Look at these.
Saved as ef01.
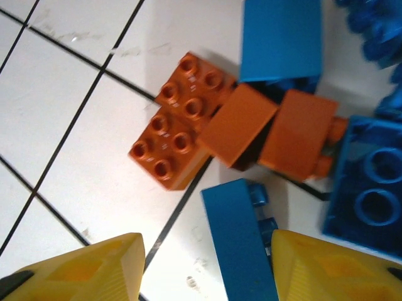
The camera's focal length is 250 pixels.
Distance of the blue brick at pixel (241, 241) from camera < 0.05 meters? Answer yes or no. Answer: No
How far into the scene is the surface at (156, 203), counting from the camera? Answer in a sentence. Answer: In camera coordinates, the surface at (156, 203) has a depth of 0.143 meters.
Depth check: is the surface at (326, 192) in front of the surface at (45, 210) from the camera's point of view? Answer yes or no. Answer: Yes
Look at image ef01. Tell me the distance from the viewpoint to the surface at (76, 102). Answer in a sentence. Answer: In camera coordinates, the surface at (76, 102) has a depth of 0.175 meters.
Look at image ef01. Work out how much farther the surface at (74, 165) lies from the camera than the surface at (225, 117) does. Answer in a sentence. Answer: Along the optical axis, the surface at (74, 165) lies beyond the surface at (225, 117) by 0.064 meters.
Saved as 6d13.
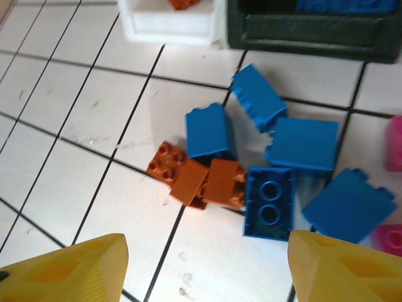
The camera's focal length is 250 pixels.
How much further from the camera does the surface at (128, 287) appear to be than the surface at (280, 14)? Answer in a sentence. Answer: Along the optical axis, the surface at (128, 287) lies beyond the surface at (280, 14) by 0.031 meters.
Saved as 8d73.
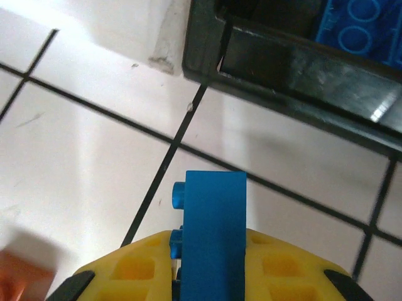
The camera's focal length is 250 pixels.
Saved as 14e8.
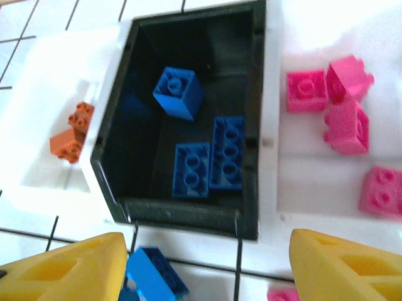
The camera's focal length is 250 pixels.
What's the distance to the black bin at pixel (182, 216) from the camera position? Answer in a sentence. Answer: The scene depth at the black bin at pixel (182, 216) is 0.188 meters.
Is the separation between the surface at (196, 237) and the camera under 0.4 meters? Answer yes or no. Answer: Yes
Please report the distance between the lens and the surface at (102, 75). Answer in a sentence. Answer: In camera coordinates, the surface at (102, 75) has a depth of 0.303 meters.
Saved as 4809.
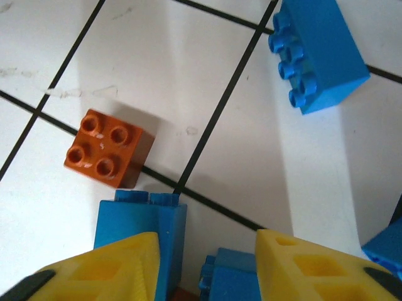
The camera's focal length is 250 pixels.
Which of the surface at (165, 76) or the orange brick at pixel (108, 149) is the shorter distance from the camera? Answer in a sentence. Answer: Between the surface at (165, 76) and the orange brick at pixel (108, 149), the one more in the foreground is the orange brick at pixel (108, 149).
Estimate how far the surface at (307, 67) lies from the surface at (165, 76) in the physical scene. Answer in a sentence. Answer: Between the surface at (165, 76) and the surface at (307, 67), the distance is 0.076 meters.
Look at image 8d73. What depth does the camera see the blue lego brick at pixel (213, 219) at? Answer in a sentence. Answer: The blue lego brick at pixel (213, 219) sits 0.073 meters from the camera.
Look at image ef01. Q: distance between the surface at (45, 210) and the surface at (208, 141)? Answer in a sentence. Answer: The distance from the surface at (45, 210) to the surface at (208, 141) is 0.137 meters.
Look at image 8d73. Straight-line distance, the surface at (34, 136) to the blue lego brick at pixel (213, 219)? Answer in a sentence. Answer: In the real scene, the surface at (34, 136) and the blue lego brick at pixel (213, 219) are separated by 0.118 meters, point to point.
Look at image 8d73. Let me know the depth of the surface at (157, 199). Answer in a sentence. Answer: The surface at (157, 199) is at a depth of 0.123 meters.
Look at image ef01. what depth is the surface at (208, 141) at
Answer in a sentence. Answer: The depth of the surface at (208, 141) is 0.104 meters.
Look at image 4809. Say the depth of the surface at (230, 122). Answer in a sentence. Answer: Measured from the camera, the surface at (230, 122) is 0.134 meters away.
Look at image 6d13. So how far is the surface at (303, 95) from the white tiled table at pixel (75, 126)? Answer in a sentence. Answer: distance from the surface at (303, 95) to the white tiled table at pixel (75, 126) is roughly 0.256 meters
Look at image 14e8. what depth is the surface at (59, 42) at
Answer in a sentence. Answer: The surface at (59, 42) sits 0.257 meters from the camera.
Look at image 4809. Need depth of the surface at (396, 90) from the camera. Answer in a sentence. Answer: The surface at (396, 90) has a depth from the camera of 0.125 meters.
